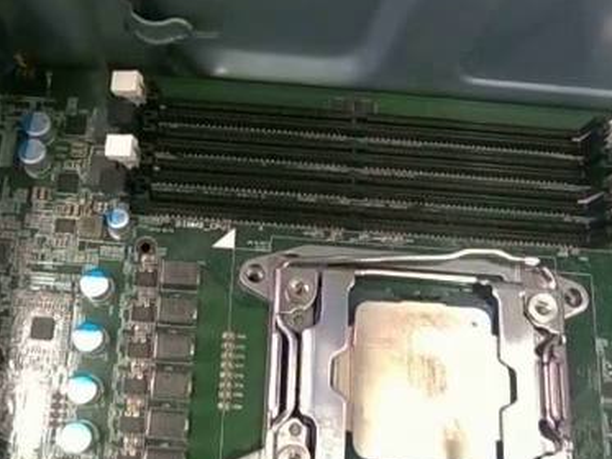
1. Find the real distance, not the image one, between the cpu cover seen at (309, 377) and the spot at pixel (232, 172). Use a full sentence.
A straight line from the cpu cover seen at (309, 377) to the spot at pixel (232, 172) would be 0.064 metres long.
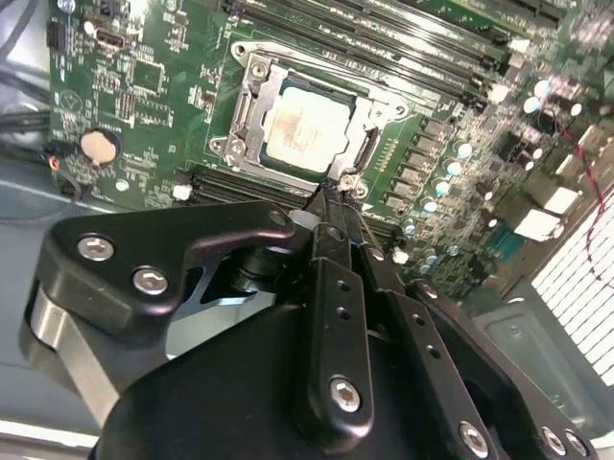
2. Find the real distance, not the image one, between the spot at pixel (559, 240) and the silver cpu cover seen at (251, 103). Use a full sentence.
A straight line from the spot at pixel (559, 240) to the silver cpu cover seen at (251, 103) would be 0.198 metres long.
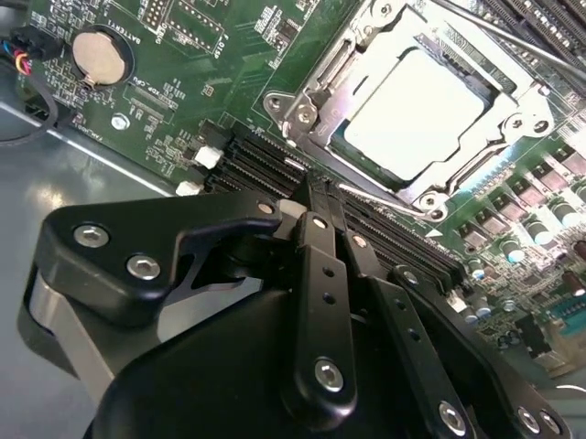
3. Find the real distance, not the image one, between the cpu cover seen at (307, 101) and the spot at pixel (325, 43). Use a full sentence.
A straight line from the cpu cover seen at (307, 101) to the spot at pixel (325, 43) would be 0.022 metres long.
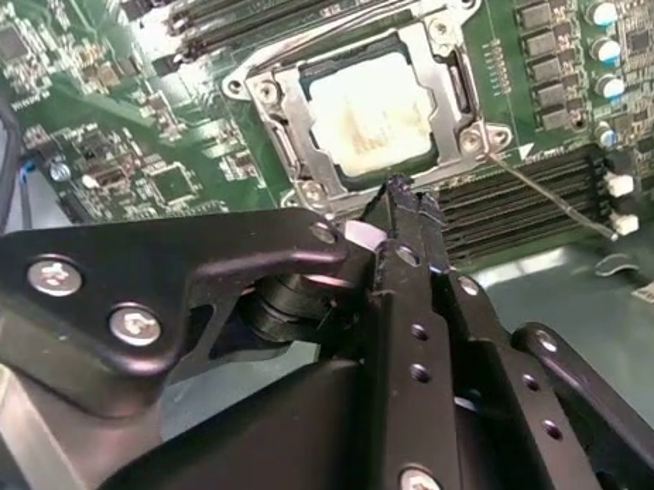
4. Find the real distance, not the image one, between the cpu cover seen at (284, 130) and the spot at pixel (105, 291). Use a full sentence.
A straight line from the cpu cover seen at (284, 130) to the spot at pixel (105, 291) would be 0.162 metres long.
